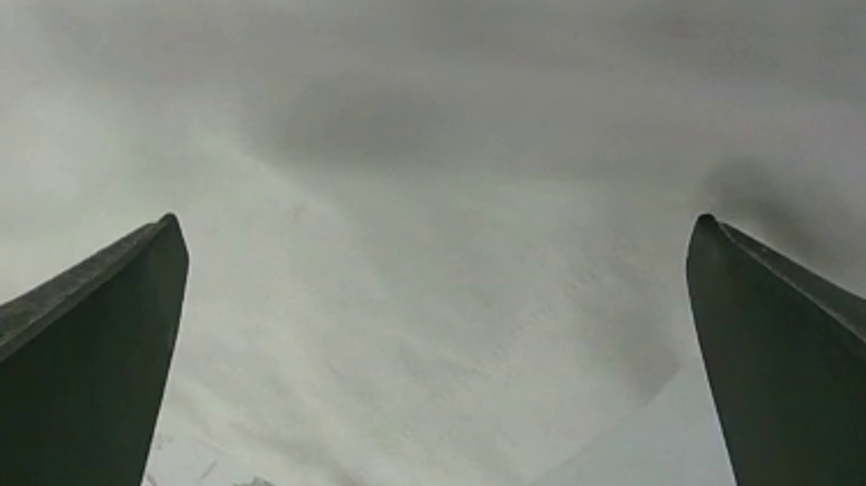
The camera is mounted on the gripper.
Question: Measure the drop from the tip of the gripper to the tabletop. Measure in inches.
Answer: 1 inch

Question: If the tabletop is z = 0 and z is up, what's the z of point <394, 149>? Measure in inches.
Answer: 0 inches

